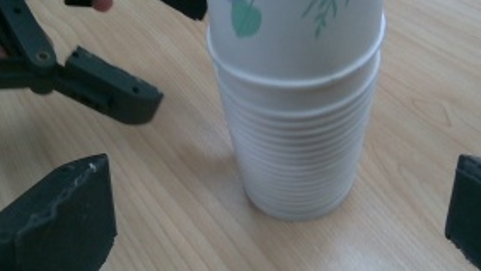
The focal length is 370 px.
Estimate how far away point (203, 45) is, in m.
0.329
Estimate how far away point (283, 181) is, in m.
0.186
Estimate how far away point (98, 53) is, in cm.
34.1
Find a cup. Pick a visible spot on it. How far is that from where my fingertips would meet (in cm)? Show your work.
Where the fingertips would meet: pixel (276, 169), depth ≈ 11.2 cm
Cup: pixel (295, 31), depth ≈ 11.9 cm
Forward = object depth − fingertip depth = 11.9 − 11.2 = 0.7 cm
Right of the fingertips ≈ 0.7 cm
Down from the fingertips ≈ -4.4 cm
Distance = √(forward² + right² + down²) = √(0.7² + 0.7² + (-4.4)²) = 4.5 cm
